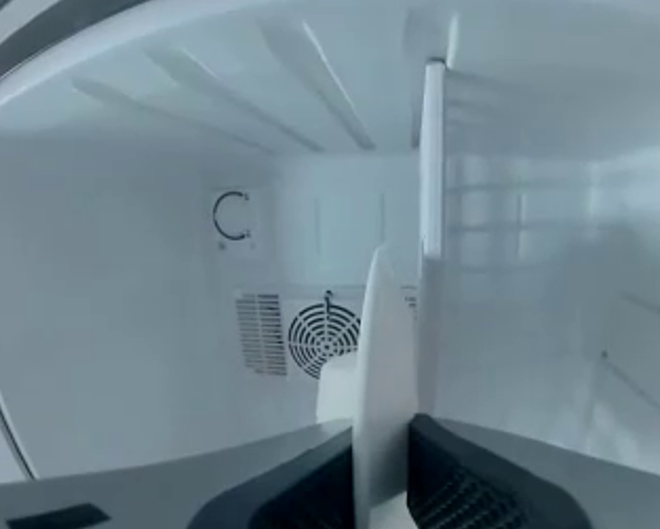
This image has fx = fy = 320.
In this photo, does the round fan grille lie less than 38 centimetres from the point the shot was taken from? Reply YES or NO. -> YES
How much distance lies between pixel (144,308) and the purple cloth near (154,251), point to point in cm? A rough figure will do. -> not found
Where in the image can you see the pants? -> not found
